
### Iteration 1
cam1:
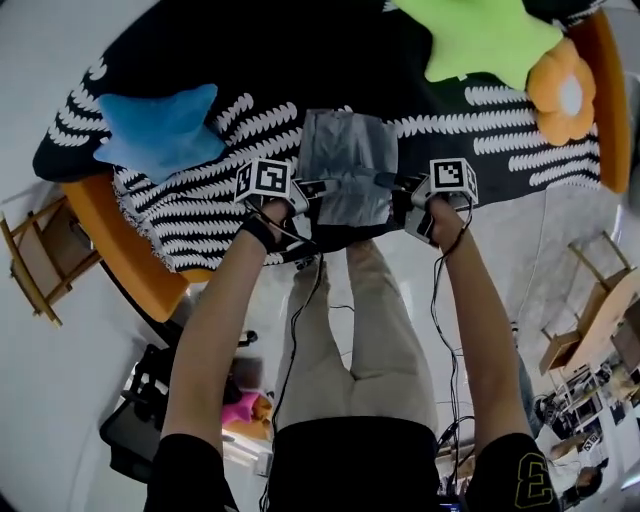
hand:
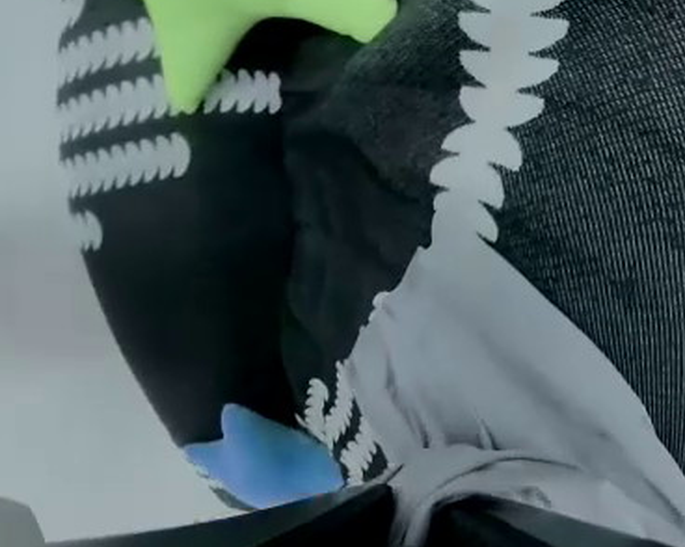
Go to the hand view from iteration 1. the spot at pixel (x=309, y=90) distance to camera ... 24.4 cm

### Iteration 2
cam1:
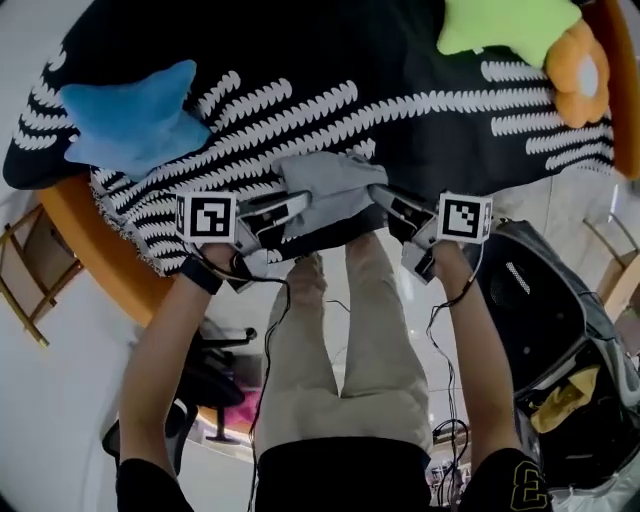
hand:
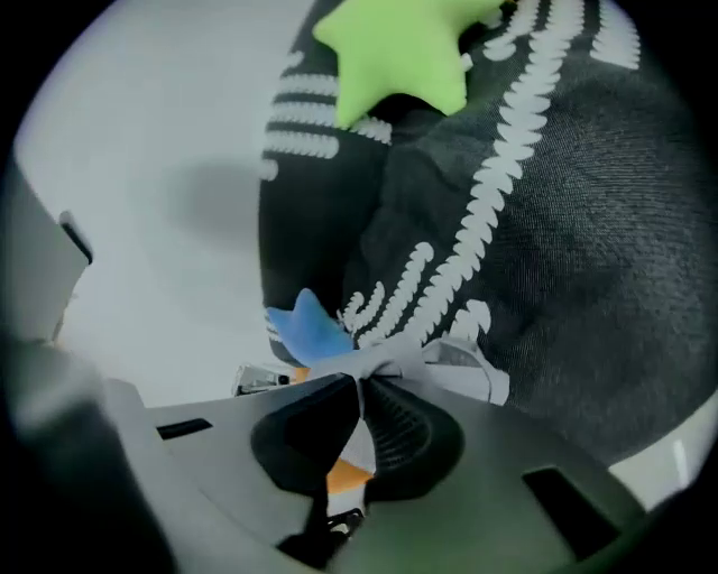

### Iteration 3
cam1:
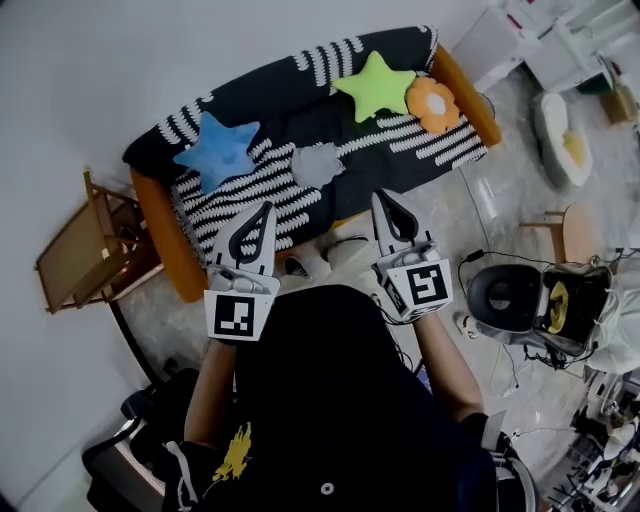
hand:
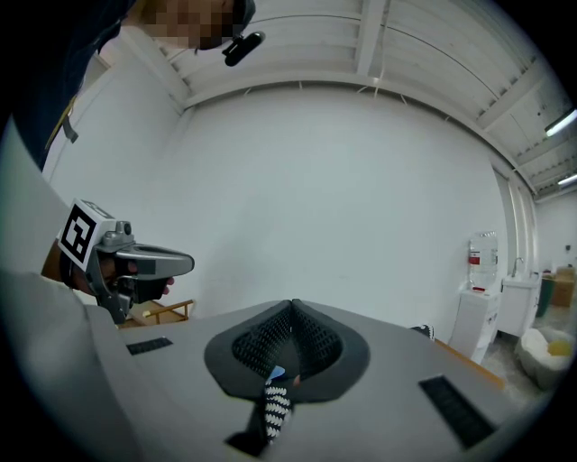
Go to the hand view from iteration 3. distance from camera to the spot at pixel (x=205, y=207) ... 93.5 cm
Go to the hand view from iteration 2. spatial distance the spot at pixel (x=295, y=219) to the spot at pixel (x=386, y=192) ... 23.3 cm
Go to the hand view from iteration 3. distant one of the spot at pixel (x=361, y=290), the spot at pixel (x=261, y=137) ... The spot at pixel (x=261, y=137)
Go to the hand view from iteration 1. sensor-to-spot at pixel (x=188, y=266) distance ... 37.2 cm
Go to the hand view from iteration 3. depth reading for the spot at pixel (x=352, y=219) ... 76.8 cm
